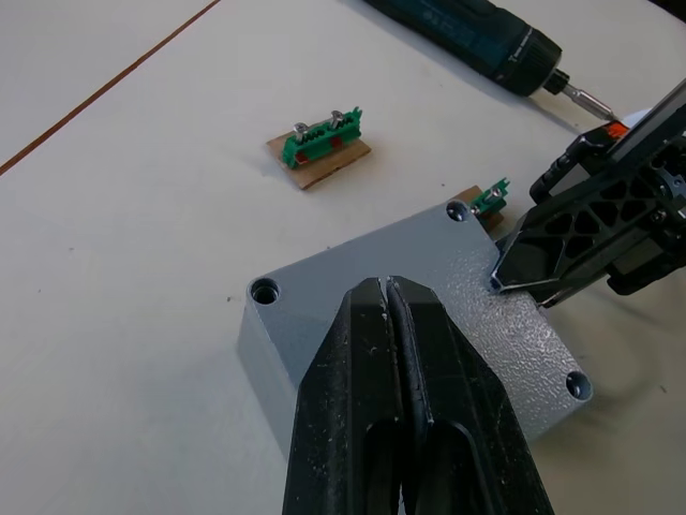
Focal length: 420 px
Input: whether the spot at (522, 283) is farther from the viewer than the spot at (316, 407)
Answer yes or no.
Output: Yes.
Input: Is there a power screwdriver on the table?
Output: Yes, a dark power screwdriver with a metal bit lies near the top of the photo.
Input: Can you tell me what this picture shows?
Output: A black gripper reaches over a grey box with holes in its corners on a pale table, with another black gripper, small green parts with screws and a power screwdriver nearby.
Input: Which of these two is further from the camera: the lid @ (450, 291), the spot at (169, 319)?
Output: spot at (169, 319)
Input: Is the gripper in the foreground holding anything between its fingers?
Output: No, its black fingers are closed together with nothing visible between them.
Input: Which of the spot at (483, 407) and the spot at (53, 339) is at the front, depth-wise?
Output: spot at (483, 407)
